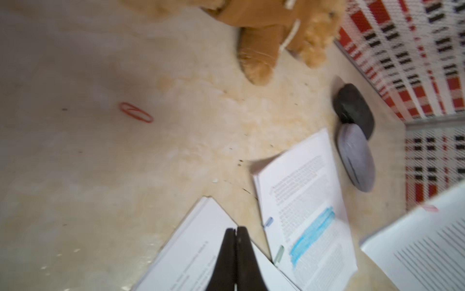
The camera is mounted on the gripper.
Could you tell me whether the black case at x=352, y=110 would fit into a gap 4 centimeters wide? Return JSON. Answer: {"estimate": false}
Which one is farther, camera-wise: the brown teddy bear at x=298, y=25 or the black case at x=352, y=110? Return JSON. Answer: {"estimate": "black case"}
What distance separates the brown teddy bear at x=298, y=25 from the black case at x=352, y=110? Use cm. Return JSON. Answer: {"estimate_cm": 22.5}
